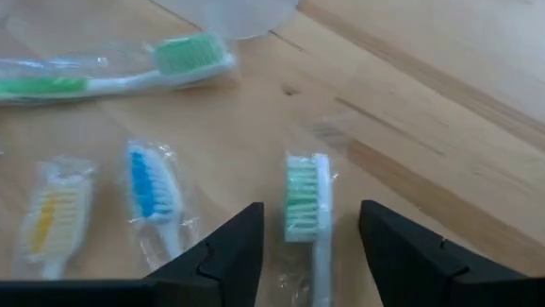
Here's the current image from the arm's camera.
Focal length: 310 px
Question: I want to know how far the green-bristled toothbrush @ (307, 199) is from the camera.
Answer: 97 mm

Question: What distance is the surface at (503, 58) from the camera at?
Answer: 111 mm

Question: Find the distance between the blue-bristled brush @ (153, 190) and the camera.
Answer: 108 mm

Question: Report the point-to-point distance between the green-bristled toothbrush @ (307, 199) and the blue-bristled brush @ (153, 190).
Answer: 54 mm

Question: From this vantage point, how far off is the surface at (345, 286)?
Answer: 97 mm

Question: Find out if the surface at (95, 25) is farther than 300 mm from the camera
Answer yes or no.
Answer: No

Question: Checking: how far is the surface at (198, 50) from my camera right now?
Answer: 123 mm

